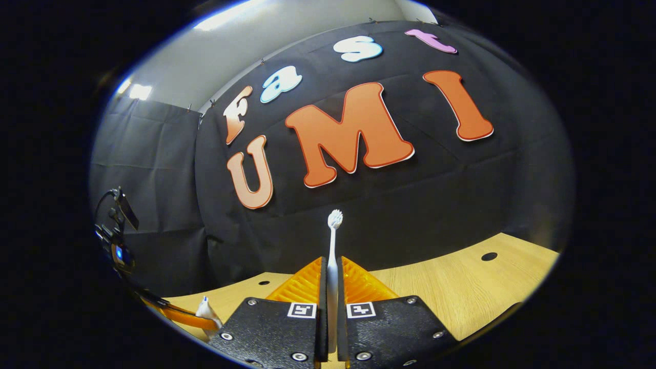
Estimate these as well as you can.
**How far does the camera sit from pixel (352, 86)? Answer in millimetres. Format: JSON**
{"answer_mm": 415}

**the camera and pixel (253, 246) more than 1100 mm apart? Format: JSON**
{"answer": false}

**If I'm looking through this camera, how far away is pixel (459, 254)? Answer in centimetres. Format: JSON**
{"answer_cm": 35.8}

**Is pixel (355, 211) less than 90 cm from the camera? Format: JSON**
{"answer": true}

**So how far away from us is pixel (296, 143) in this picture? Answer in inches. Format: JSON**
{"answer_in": 20.2}

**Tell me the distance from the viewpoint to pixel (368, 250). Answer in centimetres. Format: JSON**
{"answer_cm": 48.8}

